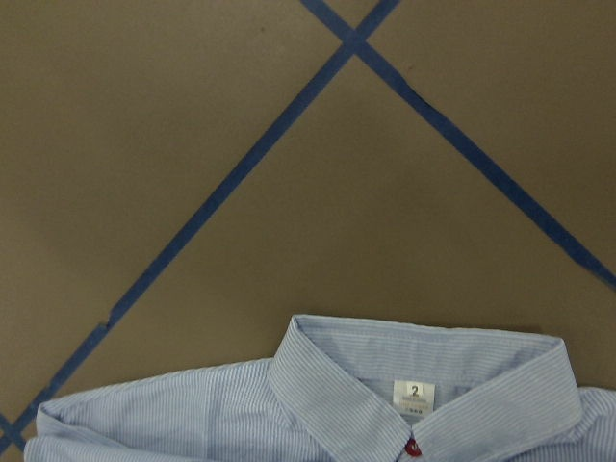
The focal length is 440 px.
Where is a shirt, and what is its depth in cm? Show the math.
Location: (315, 403)
Opposite edges: (102, 387), (592, 387)
Apparent span = 592 - 102 = 490 px
Real span ~ 32.9 cm
Depth = focal length * real span / apparent span = 440 * 32.9 / 490 = 29.5 cm
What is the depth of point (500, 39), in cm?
26.7
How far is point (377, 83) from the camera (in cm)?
28.2
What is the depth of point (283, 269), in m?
0.301
